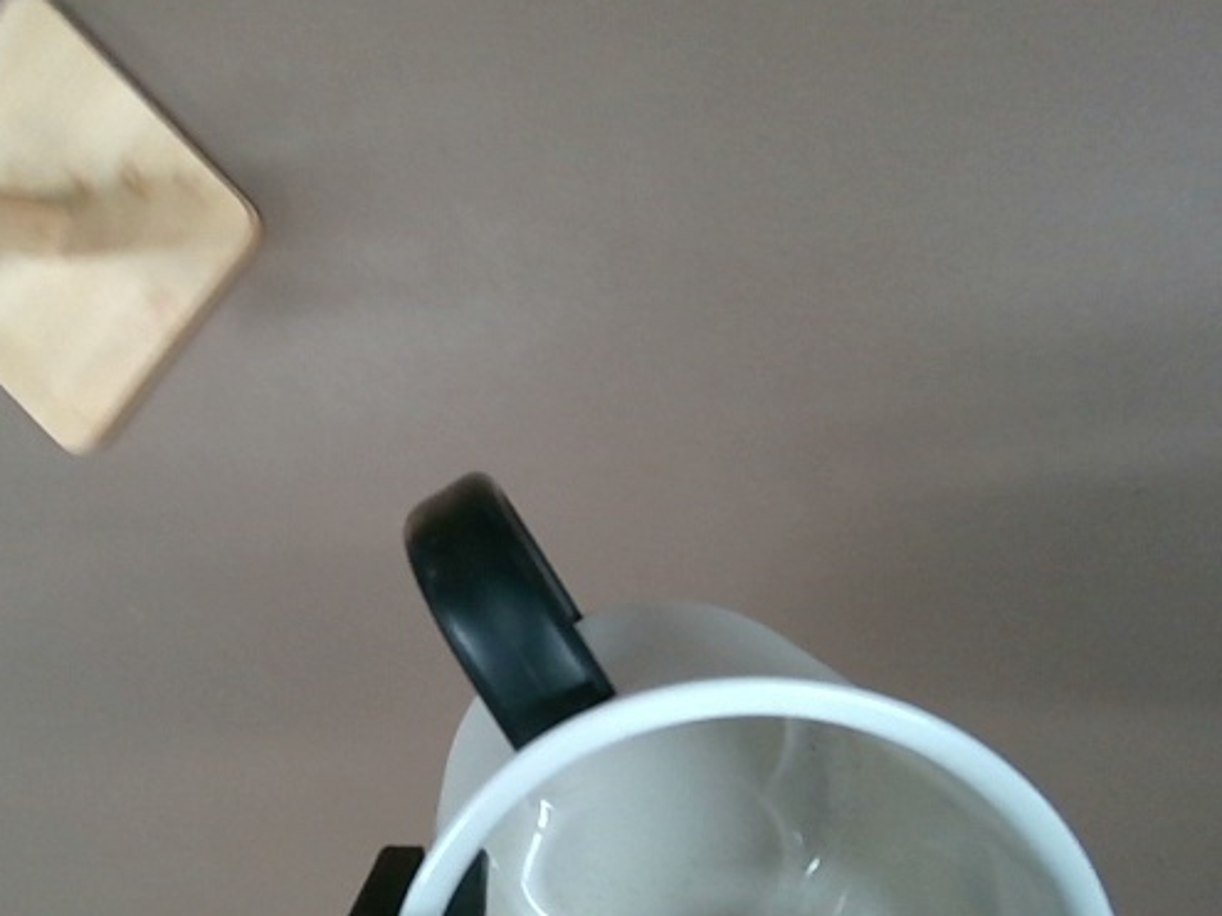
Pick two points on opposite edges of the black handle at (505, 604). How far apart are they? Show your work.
Actual size: about 1.6 cm
Endpoints: (448, 639), (554, 576)
Apparent size = sqrt((554 - 448)^2 + (639 - 576)^2) = 123 px
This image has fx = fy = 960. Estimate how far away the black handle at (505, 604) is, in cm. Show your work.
Distance = focal length * actual size / apparent size = 960 * 1.6 / 123 = 12.5 cm
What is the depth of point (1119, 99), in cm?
36.4
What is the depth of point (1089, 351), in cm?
38.7
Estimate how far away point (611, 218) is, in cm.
41.6
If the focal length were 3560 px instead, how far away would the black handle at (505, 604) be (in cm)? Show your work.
Distance = focal length * actual size / apparent size = 3560 * 1.6 / 123 = 46.3 cm
